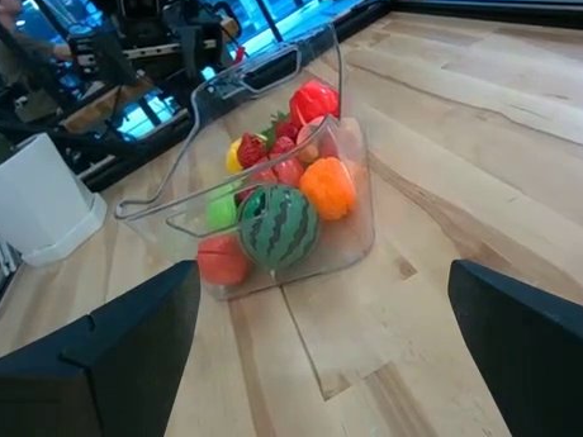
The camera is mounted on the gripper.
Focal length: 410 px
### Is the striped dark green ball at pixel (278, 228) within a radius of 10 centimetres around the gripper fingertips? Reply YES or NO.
NO.

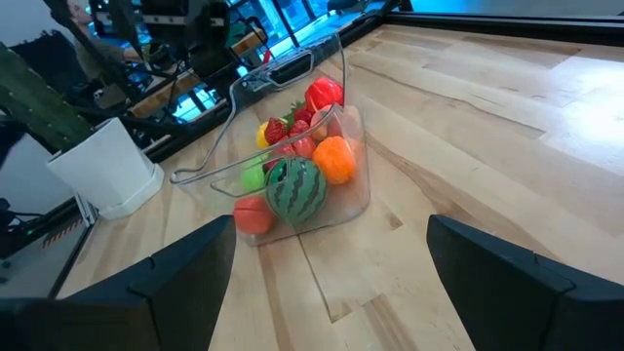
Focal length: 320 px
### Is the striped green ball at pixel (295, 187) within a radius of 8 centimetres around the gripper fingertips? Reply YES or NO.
NO.

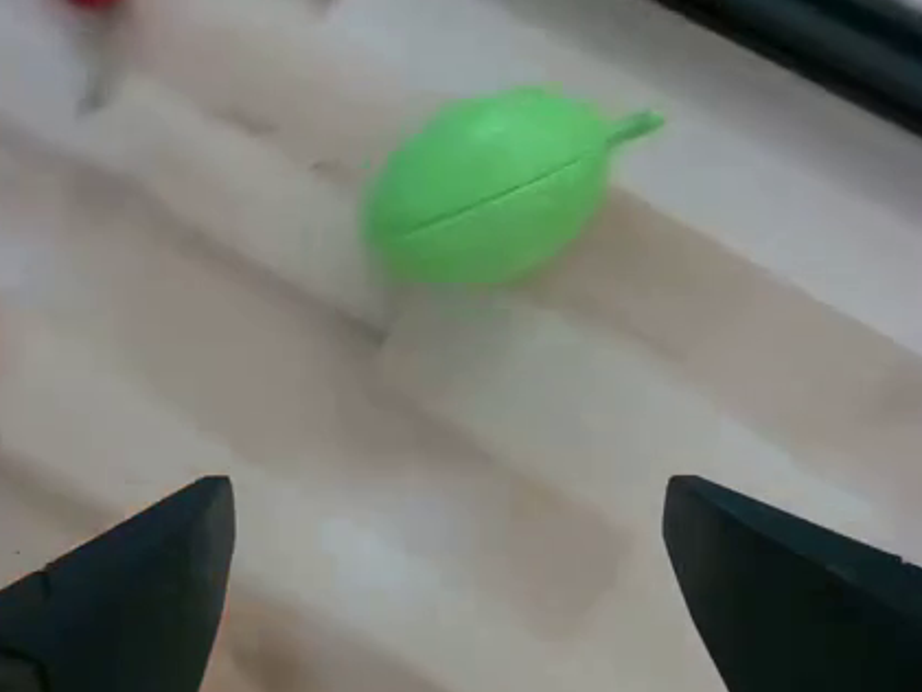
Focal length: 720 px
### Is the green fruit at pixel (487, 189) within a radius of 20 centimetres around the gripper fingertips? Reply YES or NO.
YES.

